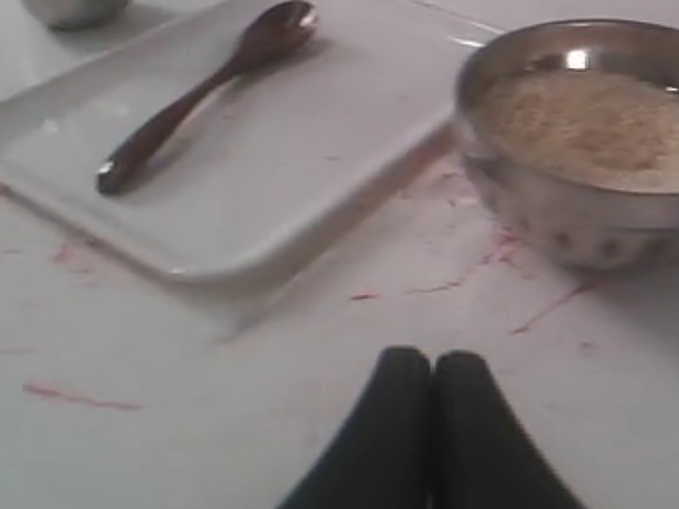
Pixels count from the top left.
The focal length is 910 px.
Check whether the distance from the camera to the spot at (x=517, y=50) exceeds 700 millimetres.
No
what's the real distance the spot at (x=181, y=172) to the spot at (x=168, y=355)
Tell me briefly.
Around 114 millimetres.
depth of the spot at (x=168, y=355)
Answer in a sentence.
It's 355 millimetres away.
From the spot at (x=607, y=170), how far is the spot at (x=294, y=460)? Tell me briefly.
approx 174 millimetres
does the camera sit more than 200 millimetres from the spot at (x=181, y=172)
Yes
Has the spot at (x=32, y=106) got more than 900 millimetres of space between it and the camera?
No
